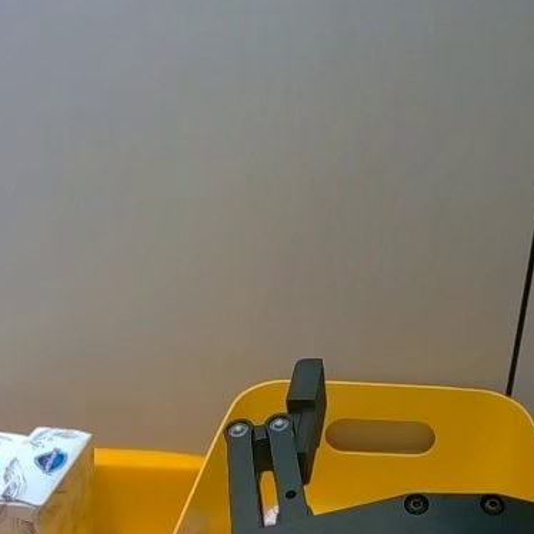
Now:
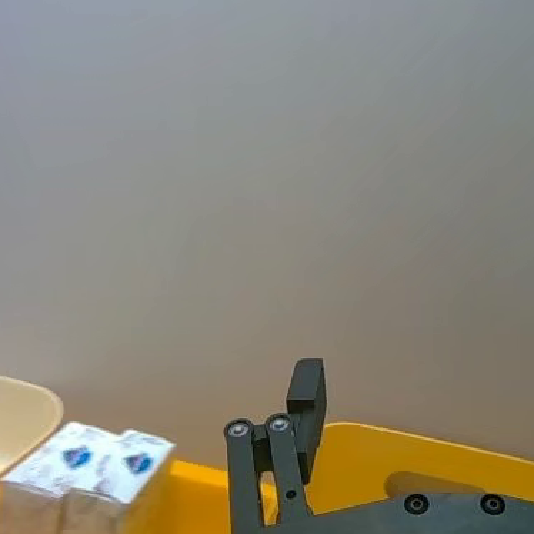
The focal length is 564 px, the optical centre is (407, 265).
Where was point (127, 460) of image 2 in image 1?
[39, 459]
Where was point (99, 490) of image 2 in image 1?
[7, 497]
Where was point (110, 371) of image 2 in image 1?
[14, 370]
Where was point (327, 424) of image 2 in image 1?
[254, 386]
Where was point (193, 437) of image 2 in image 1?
[120, 422]
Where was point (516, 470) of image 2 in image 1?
[453, 399]
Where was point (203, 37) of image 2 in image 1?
out of view
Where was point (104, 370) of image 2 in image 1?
[7, 370]
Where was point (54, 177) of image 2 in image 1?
out of view
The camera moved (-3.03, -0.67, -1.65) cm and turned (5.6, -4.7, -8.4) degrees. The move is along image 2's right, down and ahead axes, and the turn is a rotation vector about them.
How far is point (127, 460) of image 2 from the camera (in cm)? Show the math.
Same point in image 1: (39, 459)
Lens distortion: too large to triangulate
Depth by eye: about 34.3 cm
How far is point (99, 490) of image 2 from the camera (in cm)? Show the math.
Same point in image 1: (7, 497)
Lens distortion: too large to triangulate
Depth by eye: about 31.7 cm
